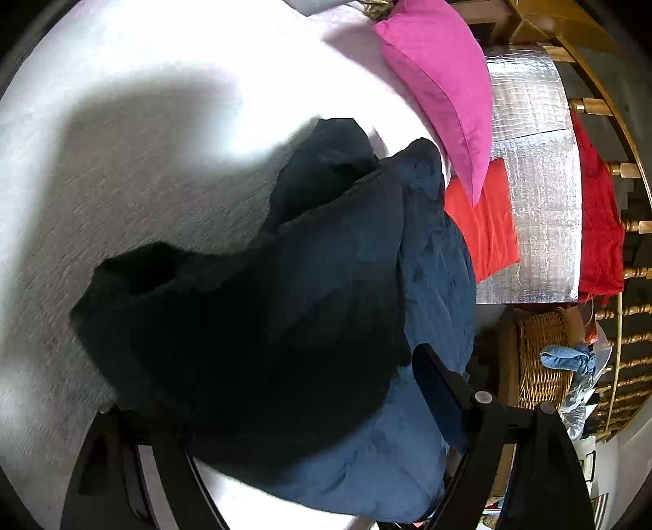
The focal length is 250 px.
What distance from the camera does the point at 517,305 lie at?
85.9 cm

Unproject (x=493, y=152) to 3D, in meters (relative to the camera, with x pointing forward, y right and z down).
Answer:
(0.646, 0.586, -0.443)

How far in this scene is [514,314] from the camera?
33.24 inches

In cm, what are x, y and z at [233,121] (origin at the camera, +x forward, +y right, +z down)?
(11.7, -5.3, -9.1)

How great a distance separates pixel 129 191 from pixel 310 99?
170 millimetres

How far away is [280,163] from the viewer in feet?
0.487

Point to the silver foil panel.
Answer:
[534,196]

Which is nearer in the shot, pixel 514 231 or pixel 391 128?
pixel 391 128

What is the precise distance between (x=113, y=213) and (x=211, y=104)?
0.270 ft

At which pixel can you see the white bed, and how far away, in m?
(143, 163), 0.079 m

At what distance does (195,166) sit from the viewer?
0.100m

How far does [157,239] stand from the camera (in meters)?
0.087

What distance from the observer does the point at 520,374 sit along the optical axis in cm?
62.3

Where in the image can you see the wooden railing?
(628, 228)

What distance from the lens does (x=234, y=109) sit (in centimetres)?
11.8

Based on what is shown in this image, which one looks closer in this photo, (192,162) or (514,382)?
(192,162)

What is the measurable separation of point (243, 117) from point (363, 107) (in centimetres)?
23.3

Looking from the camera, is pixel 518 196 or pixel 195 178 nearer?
pixel 195 178

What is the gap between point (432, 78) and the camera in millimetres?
224
